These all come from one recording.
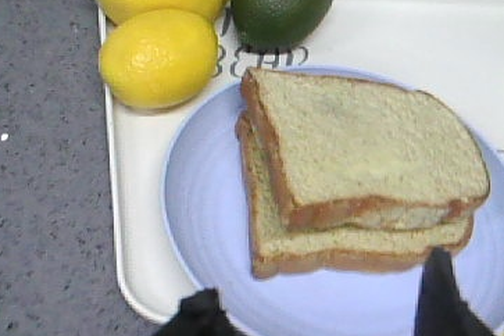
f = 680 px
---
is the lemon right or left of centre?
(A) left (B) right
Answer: A
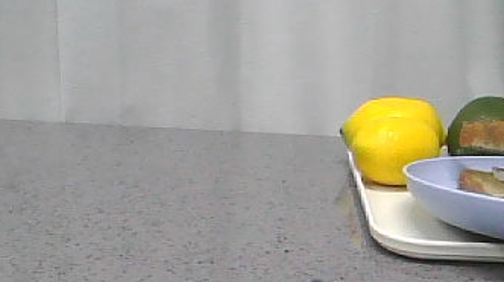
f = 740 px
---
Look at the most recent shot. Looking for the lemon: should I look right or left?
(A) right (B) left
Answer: A
